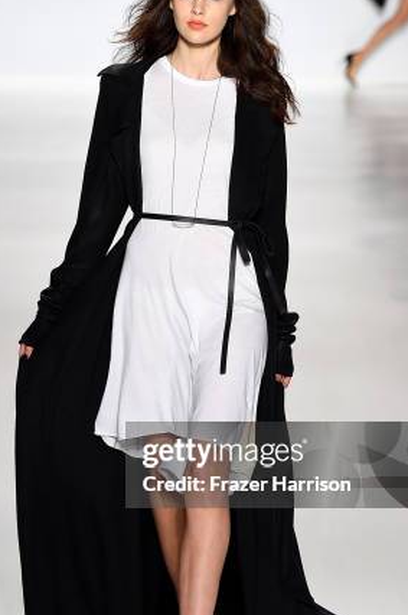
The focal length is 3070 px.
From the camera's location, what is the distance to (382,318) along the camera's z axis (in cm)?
1088

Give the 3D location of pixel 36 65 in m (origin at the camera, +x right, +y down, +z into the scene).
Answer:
(-1.66, -2.40, 30.49)

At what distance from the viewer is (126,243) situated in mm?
5344

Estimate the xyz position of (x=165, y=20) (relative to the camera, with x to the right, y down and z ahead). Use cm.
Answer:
(-7, -51, 542)

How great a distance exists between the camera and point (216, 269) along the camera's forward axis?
5180 mm

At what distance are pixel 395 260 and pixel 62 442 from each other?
751 centimetres

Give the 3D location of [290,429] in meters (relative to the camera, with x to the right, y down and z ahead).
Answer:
(0.24, 0.34, 8.65)

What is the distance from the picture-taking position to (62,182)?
16.4 meters

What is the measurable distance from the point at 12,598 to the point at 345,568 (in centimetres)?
77

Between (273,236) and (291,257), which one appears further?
(291,257)

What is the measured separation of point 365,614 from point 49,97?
776 inches

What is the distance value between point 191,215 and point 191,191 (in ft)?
0.14

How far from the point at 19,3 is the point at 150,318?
25428 mm

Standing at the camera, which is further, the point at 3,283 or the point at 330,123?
the point at 330,123

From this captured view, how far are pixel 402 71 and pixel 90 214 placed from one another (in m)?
24.4

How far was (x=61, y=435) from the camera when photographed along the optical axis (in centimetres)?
539

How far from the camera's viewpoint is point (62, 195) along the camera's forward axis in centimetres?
1569

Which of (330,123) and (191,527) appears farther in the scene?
(330,123)

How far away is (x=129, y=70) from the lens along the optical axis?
5407mm

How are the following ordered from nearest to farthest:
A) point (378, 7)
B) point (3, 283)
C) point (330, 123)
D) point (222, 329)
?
point (222, 329), point (3, 283), point (330, 123), point (378, 7)

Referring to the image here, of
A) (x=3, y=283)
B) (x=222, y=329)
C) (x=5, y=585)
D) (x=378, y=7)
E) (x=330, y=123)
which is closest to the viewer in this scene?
(x=222, y=329)

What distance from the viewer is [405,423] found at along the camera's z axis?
861cm

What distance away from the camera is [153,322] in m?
5.20
